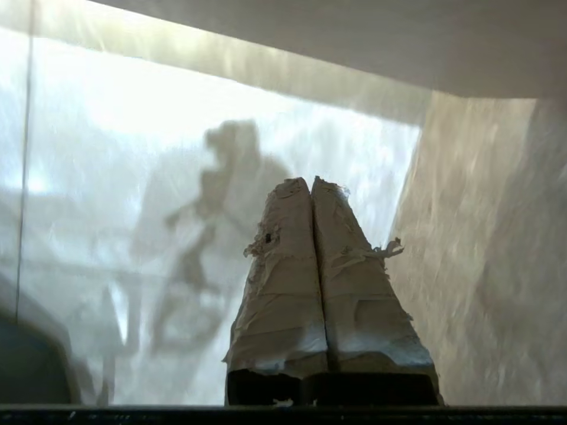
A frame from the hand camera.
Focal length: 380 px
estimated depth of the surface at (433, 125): 562 mm
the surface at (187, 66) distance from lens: 512 mm
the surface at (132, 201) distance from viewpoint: 547 mm
